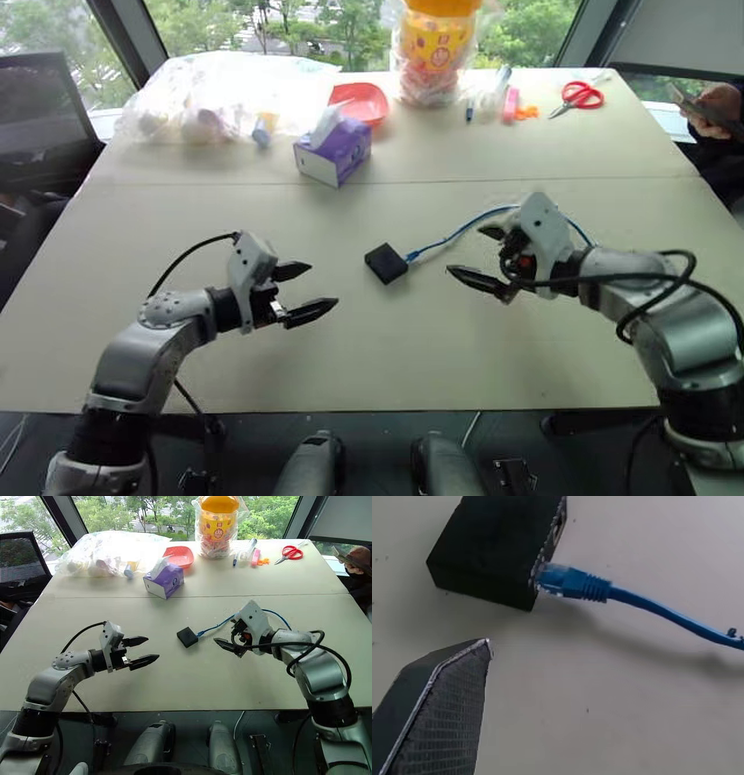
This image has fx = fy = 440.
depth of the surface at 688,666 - 0.18 m
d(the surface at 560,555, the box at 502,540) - 0.03 m
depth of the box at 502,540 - 0.19 m
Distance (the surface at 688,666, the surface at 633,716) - 0.03 m
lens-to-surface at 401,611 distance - 0.20 m
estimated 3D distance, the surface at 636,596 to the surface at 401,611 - 0.10 m
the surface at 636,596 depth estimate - 0.18 m
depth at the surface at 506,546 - 0.18 m
